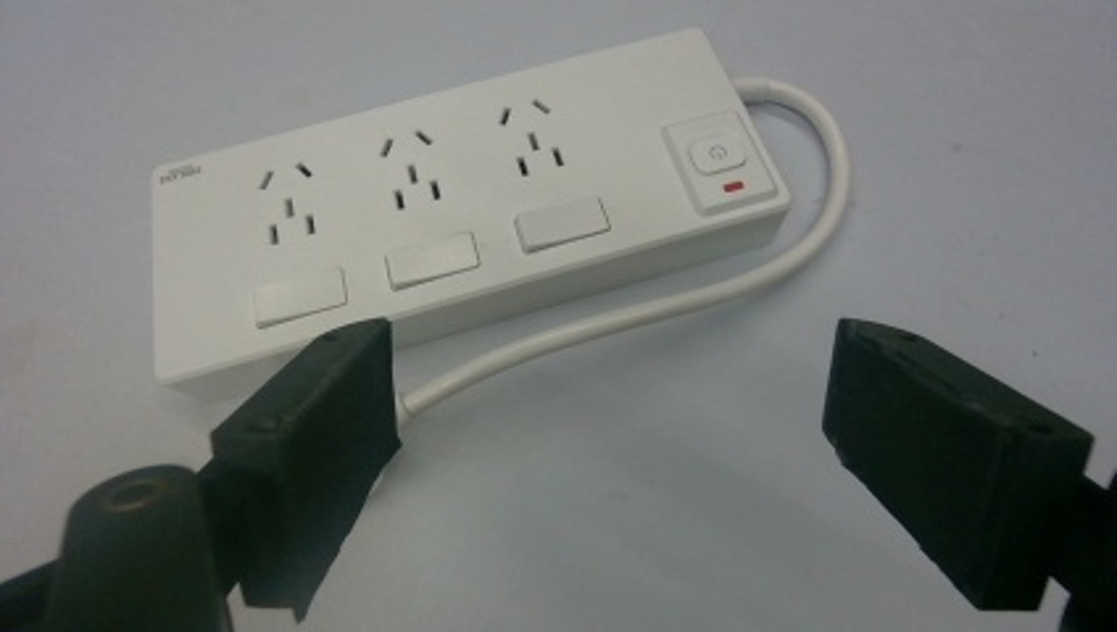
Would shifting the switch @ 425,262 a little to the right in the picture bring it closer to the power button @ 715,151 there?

yes

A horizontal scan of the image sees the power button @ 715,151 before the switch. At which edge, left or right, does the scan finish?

left

